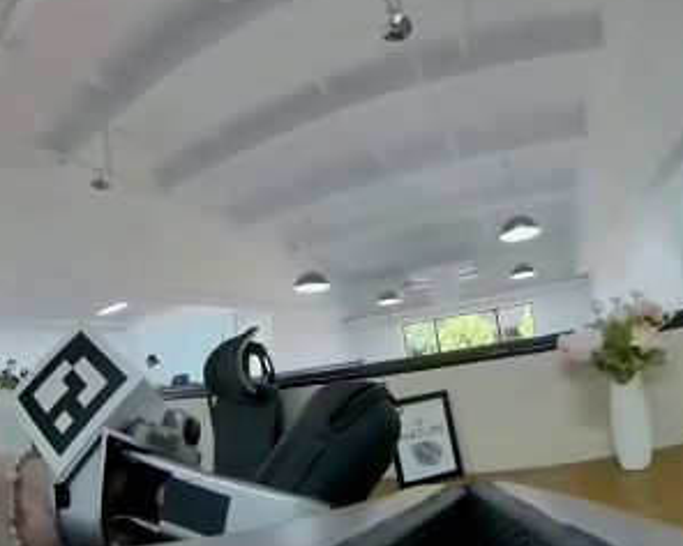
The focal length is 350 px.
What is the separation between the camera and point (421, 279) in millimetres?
5938

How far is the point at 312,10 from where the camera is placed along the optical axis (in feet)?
8.171

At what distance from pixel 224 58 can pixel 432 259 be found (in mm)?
4188

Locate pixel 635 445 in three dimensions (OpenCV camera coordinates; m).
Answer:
(0.508, 0.318, 0.426)

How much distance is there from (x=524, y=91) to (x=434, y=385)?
3.618 meters

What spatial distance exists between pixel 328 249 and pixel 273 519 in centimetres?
609.0

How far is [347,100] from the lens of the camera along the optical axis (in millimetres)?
3540

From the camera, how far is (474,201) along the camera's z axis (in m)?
5.006

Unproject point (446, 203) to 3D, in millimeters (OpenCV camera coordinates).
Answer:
(1525, -1074, 5098)

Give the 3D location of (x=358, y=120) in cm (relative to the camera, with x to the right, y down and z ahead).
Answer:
(12.2, -166.3, 380.7)

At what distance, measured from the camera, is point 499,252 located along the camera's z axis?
5.407m

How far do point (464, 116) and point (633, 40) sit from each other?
76.28 inches

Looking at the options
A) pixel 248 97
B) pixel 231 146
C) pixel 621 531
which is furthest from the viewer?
pixel 231 146

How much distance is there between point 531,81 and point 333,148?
2.359m

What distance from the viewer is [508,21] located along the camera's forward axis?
8.159 feet

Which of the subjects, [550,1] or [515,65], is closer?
[550,1]

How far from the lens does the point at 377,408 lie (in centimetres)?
18.2

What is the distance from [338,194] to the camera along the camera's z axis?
5.056m

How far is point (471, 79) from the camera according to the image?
3114 millimetres

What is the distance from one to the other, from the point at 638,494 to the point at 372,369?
25.88 inches

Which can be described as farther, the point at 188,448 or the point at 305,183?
the point at 305,183

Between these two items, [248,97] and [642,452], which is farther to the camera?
[248,97]

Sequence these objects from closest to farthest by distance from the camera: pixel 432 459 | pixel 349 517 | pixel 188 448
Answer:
pixel 349 517
pixel 188 448
pixel 432 459
